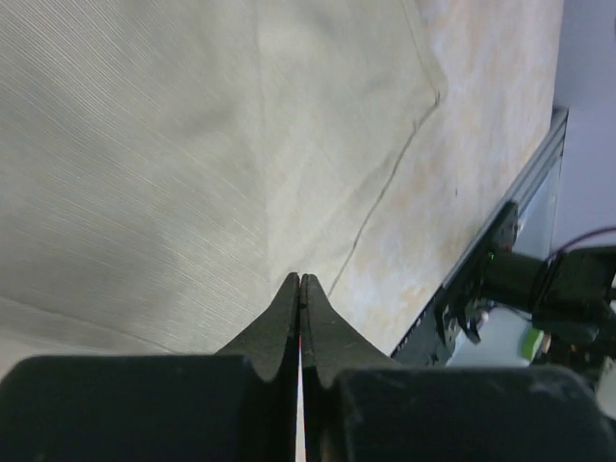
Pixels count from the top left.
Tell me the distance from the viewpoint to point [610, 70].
Roughly 553 mm.
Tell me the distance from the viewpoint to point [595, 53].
Roughly 551 mm.
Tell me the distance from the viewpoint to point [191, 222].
Roughly 180 mm.
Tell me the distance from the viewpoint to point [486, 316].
Roughly 546 mm.
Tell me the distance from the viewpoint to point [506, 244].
Roughly 520 mm.
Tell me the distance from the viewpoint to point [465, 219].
Roughly 427 mm.
